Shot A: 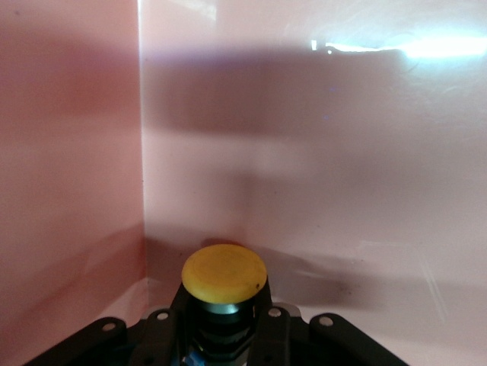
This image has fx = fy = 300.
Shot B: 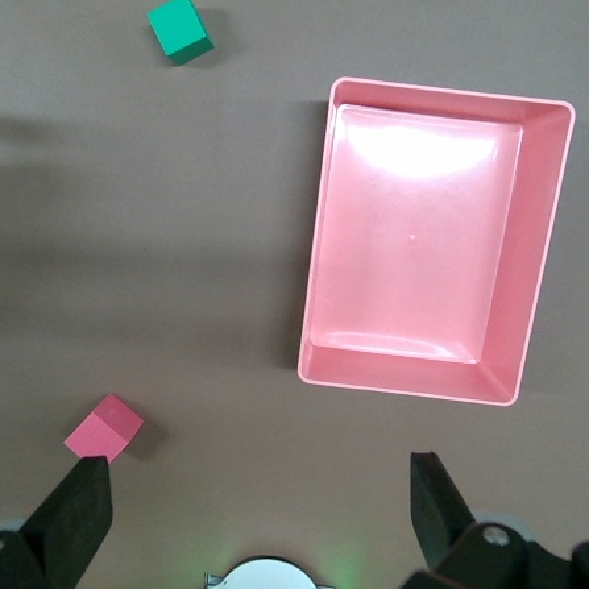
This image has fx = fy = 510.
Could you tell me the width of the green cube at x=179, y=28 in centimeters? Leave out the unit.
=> 5.3
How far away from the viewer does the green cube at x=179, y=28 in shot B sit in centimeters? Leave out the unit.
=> 54.1
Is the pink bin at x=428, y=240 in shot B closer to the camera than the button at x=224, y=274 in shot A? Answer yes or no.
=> No
